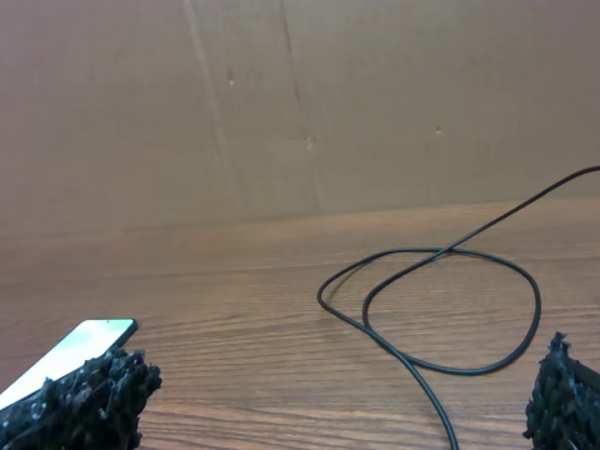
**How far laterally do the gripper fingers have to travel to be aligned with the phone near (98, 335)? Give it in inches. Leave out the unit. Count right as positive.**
-10.5

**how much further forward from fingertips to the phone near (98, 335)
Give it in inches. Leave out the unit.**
10.8

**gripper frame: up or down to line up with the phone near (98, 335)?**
down

